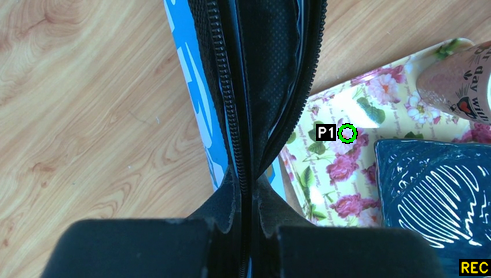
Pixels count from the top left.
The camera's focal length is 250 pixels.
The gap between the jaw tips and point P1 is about 16.2 cm.
